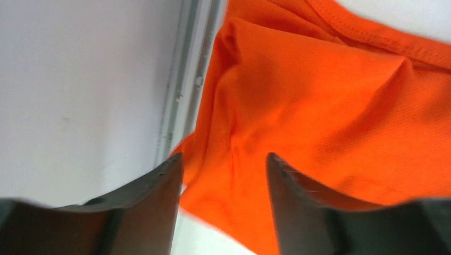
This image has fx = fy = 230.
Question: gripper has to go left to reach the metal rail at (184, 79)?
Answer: yes

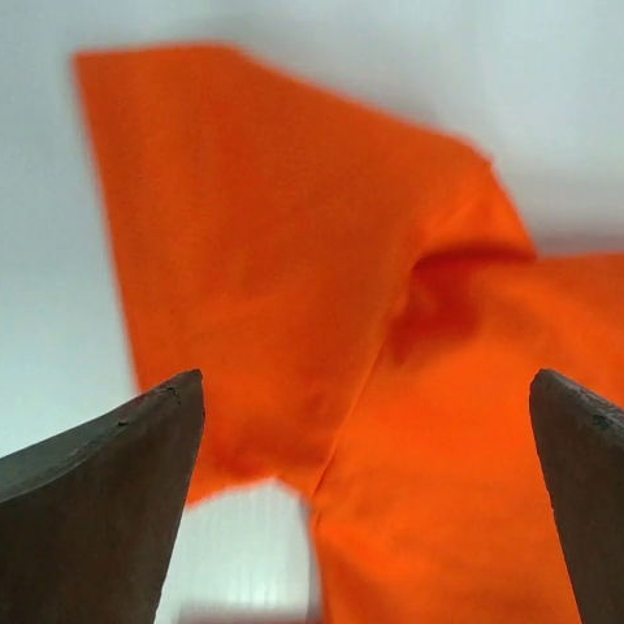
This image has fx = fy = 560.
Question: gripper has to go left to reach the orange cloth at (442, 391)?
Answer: no

